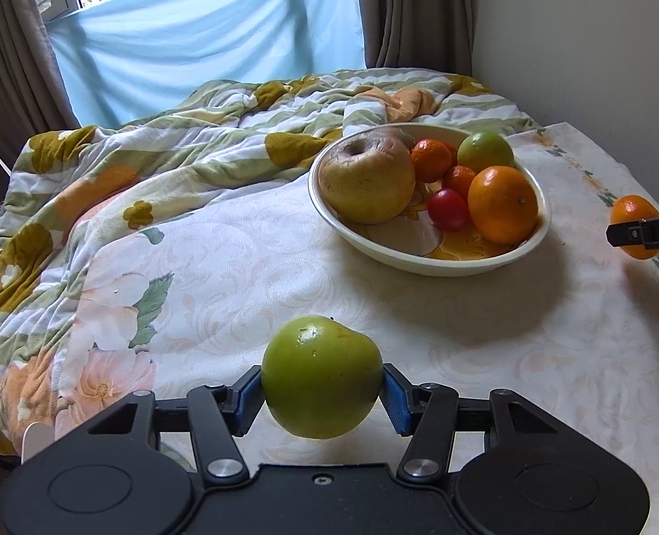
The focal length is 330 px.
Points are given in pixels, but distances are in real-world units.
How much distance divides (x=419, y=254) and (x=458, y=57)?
1.35m

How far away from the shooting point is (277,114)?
87.6 cm

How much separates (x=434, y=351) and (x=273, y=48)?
142.2cm

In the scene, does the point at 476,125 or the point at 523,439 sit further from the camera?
the point at 476,125

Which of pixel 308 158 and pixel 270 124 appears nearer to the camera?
pixel 308 158

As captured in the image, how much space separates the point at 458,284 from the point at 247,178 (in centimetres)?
53.6

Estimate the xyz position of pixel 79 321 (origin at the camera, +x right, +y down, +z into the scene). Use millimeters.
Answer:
(-214, 41, 224)

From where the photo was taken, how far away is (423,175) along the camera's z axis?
0.25m

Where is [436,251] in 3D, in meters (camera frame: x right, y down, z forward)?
(0.077, -0.012, 0.231)

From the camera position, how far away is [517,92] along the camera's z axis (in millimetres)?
940

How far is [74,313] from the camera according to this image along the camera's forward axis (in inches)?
19.04

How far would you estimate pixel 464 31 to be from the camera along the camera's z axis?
3.364 ft

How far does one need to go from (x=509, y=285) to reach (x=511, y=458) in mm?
181

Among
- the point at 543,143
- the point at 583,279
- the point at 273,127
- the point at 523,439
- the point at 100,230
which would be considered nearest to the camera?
the point at 523,439

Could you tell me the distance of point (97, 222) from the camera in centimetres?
56.7

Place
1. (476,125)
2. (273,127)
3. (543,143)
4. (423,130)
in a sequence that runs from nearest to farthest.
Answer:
(423,130)
(543,143)
(476,125)
(273,127)

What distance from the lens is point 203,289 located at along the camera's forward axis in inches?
9.30

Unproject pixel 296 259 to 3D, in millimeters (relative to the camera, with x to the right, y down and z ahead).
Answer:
(-24, -6, 246)

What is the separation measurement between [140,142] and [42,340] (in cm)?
51.1

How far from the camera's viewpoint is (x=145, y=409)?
0.08 meters

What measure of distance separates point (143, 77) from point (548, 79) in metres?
1.51

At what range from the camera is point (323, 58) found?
126.1 cm

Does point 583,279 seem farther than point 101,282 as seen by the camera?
No
